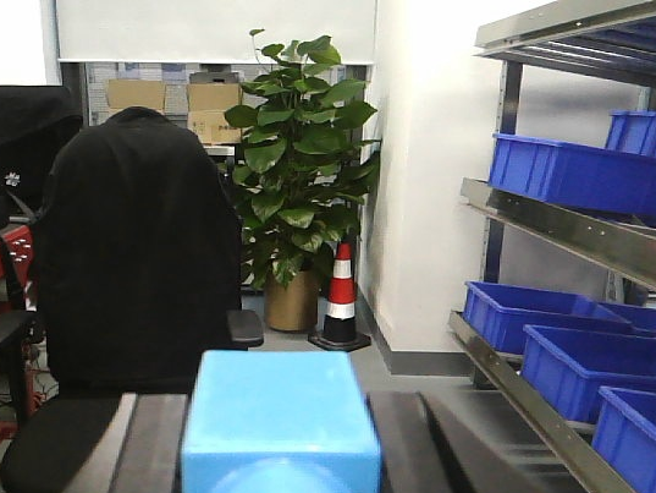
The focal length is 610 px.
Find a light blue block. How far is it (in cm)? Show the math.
Pixel: (281, 488)
Opposite edges: (181, 469), (381, 469)
Size in pixels = 381 - 181 = 200 px
Actual size ≈ 2.8 cm
Distance from the camera = focal length × actual size / size in pixels = 610 × 2.8 / 200 = 8.5 cm
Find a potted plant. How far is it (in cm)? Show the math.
Pixel: (293, 147)
Opposite edges: (293, 41), (318, 295)
Size in pixels = √((318 - 293)² + (295 - 41)²) = 255 px
Actual size ≈ 127.1 cm
Distance from the camera = focal length × actual size / size in pixels = 610 × 127.1 / 255 = 304.0 cm
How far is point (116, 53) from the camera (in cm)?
353.7
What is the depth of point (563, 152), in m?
1.614
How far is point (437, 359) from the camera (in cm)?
272.4
